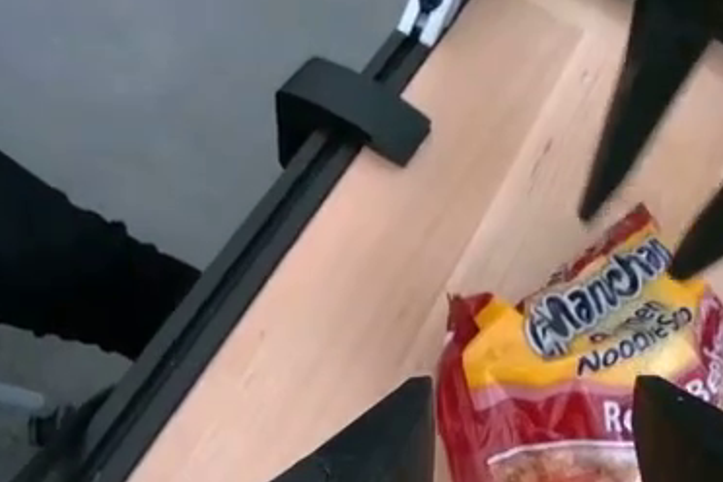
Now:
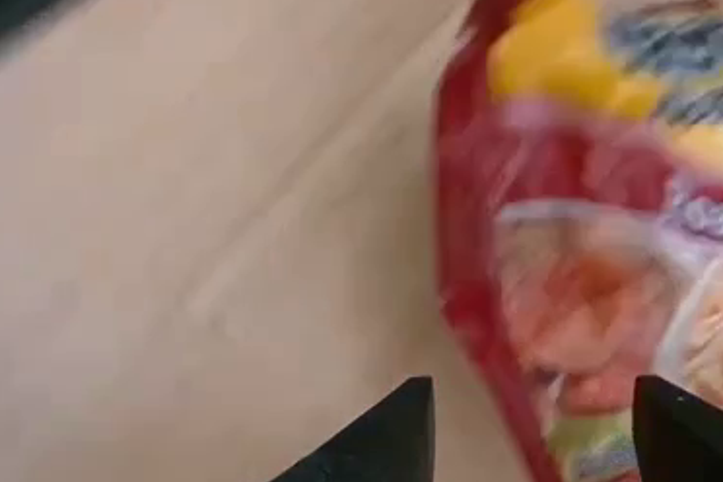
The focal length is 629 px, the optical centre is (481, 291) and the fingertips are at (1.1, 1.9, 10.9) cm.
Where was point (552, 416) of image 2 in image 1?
out of view
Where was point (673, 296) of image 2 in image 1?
out of view
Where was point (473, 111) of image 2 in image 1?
[458, 399]
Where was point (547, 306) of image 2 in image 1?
out of view
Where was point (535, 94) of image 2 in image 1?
[494, 384]
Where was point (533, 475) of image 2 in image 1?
out of view
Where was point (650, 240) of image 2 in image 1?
[594, 455]
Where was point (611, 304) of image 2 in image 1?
out of view
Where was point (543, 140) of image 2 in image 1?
[506, 410]
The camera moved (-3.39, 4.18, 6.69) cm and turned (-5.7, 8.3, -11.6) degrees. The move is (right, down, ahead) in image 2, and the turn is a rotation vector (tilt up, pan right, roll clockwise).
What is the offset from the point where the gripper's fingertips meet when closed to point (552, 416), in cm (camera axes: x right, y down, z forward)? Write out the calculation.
Same point in image 1: out of view, so can't triangulate
Depth: about 12.1 cm
Right of the camera = (x - centre x) * depth / focal length = (552 - 481) * 12.1 / 629 = 1.4 cm
Down from the camera = (y - centre y) * depth / focal length = (416 - 291) * 12.1 / 629 = 2.4 cm
From the fingertips = (right, down, depth) - fingertips = (1.4, 2.4, 12.1) - (1.1, 1.9, 10.9) = (0.3, 0.5, 1.2) cm
Is that point where the fingertips would close? maybe
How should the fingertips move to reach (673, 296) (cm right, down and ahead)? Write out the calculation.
Same point in image 1: out of view, so can't triangulate
Depth: about 13.1 cm
Right of the camera = (x - centre x) * depth / focal length = (673 - 481) * 13.1 / 629 = 4.0 cm
Down from the camera = (y - centre y) * depth / focal length = (296 - 291) * 13.1 / 629 = 0.1 cm
From the fingertips = (right, down, depth) - fingertips = (4.0, 0.1, 13.1) - (1.1, 1.9, 10.9) = (2.9, -1.8, 2.2) cm
Is that point where the fingertips would close? no
